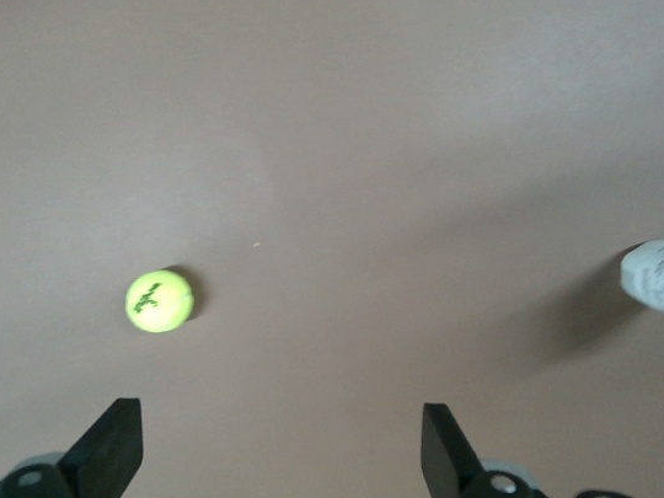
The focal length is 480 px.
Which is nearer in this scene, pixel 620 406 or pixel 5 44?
pixel 5 44

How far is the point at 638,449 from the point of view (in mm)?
589

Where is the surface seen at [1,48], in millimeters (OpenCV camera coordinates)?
(-371, -226, 517)

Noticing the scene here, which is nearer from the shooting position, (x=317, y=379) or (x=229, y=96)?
(x=229, y=96)

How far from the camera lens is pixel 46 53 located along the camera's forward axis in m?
0.518

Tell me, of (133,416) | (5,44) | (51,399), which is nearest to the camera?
(133,416)

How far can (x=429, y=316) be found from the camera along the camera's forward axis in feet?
1.851

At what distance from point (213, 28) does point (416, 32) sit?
0.729 ft

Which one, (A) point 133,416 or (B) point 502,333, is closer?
(A) point 133,416

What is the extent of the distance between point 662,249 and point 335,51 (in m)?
0.408

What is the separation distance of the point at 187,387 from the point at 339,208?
286 mm

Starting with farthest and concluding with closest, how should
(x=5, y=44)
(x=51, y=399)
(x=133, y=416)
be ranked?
1. (x=51, y=399)
2. (x=5, y=44)
3. (x=133, y=416)

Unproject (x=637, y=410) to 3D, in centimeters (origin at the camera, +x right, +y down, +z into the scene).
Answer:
(36.7, 19.4, 58.3)

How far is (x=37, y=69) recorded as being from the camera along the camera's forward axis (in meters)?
0.520

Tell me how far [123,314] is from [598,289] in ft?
1.836

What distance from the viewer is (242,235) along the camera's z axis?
0.549 metres

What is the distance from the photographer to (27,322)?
0.560 meters

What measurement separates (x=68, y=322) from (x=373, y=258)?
14.75 inches

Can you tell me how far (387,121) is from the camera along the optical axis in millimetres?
533

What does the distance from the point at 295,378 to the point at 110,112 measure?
1.234 ft

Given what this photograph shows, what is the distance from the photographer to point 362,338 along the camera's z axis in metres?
0.567

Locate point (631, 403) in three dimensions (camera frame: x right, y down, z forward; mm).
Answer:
(359, 186, 581)

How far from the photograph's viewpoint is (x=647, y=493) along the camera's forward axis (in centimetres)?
59.7
